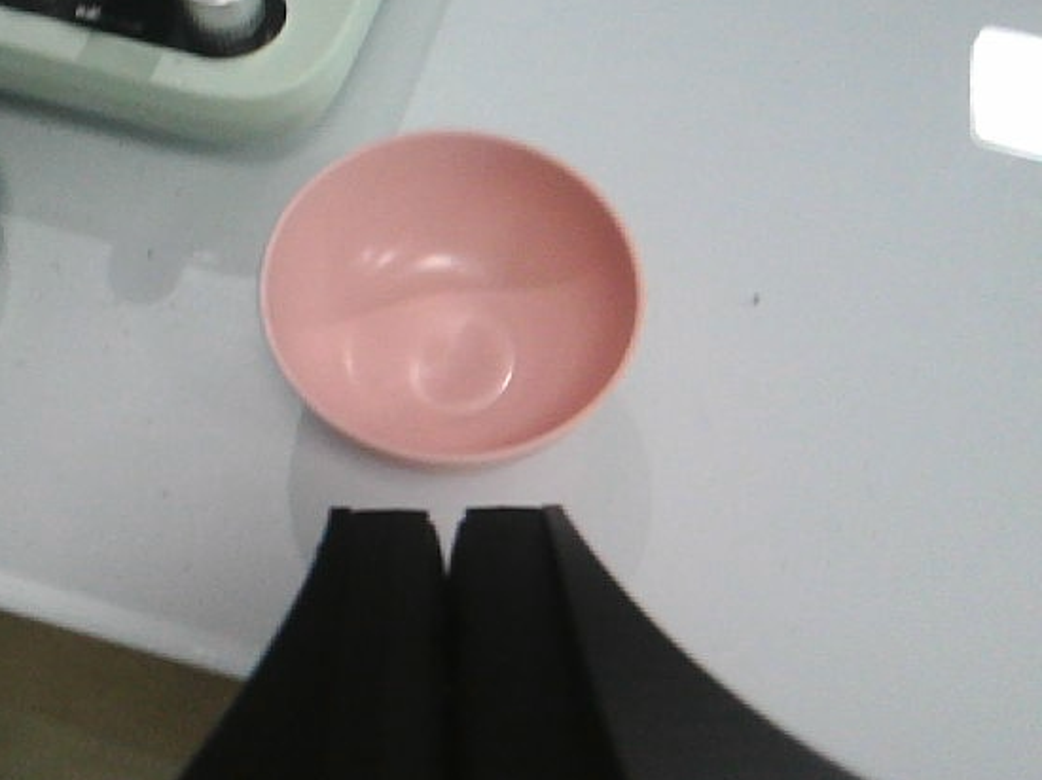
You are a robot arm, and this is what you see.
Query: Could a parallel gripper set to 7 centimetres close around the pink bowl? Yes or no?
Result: no
